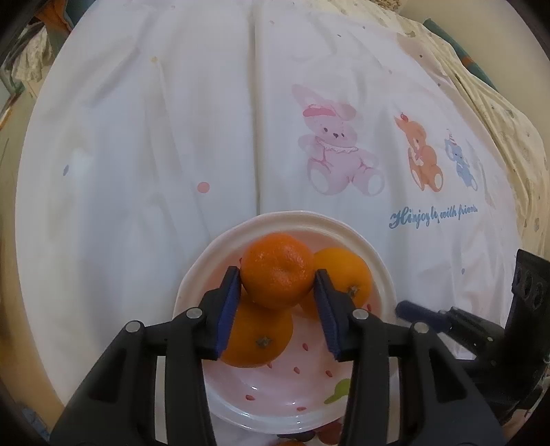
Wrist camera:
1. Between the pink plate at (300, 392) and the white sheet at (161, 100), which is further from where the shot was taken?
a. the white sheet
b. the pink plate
a
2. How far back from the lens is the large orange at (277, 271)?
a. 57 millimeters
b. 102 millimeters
b
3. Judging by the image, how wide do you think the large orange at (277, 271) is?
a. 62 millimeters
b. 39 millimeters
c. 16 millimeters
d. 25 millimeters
b
